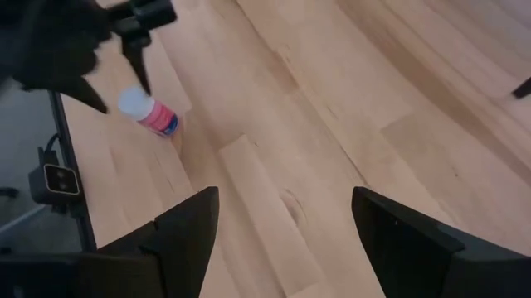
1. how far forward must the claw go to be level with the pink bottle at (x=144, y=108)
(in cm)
21.4 centimetres.
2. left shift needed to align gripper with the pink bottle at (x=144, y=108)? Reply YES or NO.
YES.
